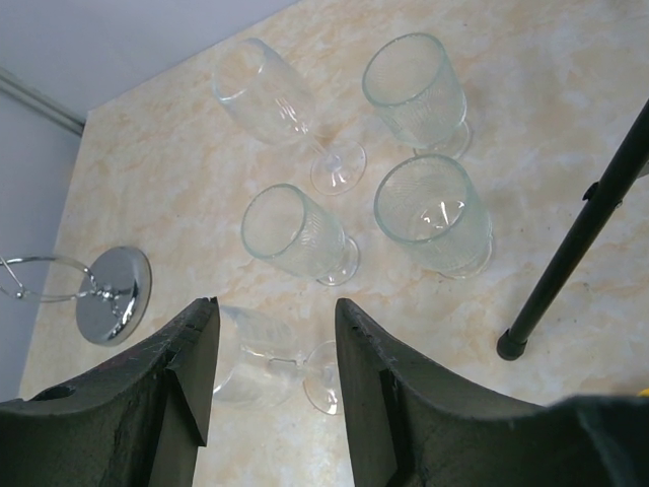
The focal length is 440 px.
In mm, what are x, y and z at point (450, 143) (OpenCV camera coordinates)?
(117, -94, 424)

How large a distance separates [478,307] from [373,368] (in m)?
0.31

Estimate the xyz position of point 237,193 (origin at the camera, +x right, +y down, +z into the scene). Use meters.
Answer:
(-0.114, -0.065, 0.564)

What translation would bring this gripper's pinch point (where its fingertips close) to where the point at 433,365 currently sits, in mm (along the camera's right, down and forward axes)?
(40, 4, -55)

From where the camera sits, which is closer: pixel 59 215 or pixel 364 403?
pixel 364 403

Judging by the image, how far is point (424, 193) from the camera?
1.112 ft

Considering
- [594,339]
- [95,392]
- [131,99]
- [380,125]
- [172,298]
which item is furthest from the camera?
[131,99]

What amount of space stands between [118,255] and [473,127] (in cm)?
50.2

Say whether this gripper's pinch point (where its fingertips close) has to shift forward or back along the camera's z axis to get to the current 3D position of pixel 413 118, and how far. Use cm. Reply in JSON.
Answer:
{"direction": "forward", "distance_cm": 21.6}

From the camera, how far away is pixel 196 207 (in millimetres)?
596

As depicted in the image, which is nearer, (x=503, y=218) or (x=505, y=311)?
(x=505, y=311)

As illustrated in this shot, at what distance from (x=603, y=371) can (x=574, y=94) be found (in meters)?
0.23

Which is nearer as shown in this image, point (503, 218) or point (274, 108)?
point (274, 108)

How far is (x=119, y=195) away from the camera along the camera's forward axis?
2.313 feet

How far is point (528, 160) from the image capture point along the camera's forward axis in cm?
39.8

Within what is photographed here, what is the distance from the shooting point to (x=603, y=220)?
239 millimetres

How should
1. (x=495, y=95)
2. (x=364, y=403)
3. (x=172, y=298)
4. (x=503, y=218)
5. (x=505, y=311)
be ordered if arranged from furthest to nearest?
(x=172, y=298) > (x=495, y=95) > (x=503, y=218) > (x=505, y=311) > (x=364, y=403)

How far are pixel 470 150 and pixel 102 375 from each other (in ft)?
1.34

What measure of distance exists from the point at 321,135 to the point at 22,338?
2.145 ft

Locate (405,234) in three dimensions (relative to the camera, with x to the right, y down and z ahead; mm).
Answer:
(61, -7, 344)

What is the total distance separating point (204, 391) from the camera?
0.12 meters

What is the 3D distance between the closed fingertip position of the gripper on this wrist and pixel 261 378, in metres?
0.33

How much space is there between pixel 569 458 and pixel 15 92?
100.1cm

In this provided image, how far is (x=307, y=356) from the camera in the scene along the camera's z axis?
43.7 cm

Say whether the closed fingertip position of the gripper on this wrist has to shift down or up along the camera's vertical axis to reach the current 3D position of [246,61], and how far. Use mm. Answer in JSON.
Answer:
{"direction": "up", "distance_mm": 168}

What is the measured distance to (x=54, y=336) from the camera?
66.4 centimetres

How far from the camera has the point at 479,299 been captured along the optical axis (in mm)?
378
